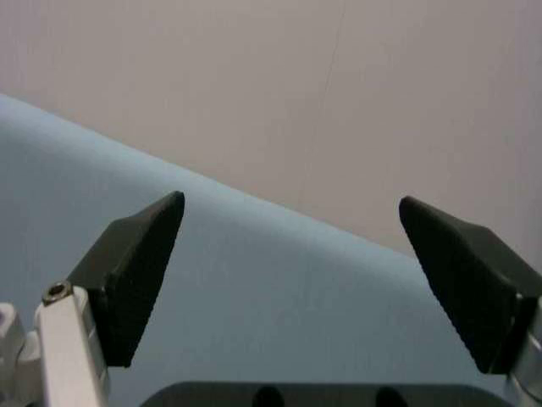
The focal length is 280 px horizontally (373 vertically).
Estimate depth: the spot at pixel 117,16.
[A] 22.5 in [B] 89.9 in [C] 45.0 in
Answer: A
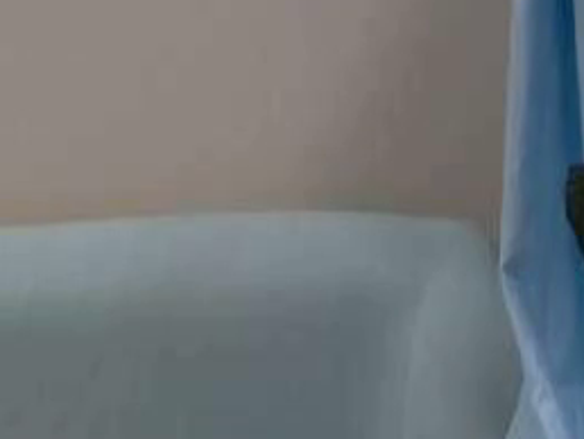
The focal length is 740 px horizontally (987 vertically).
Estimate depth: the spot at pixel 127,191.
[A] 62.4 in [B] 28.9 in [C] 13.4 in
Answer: B
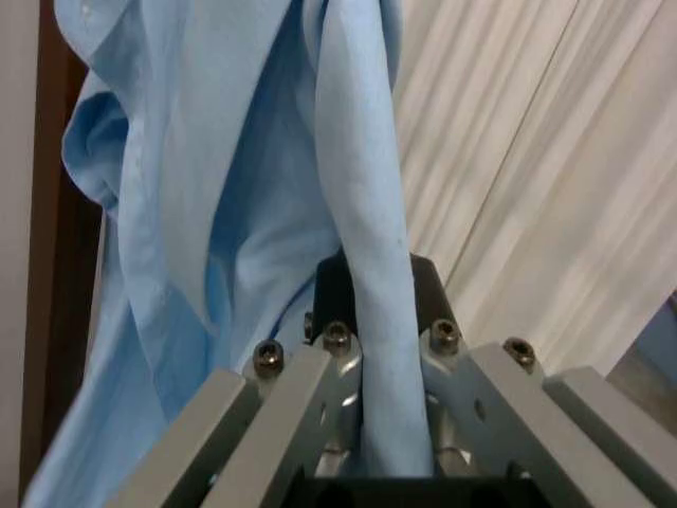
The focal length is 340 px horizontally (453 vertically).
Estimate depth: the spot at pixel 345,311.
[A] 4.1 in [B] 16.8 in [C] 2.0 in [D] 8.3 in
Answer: A
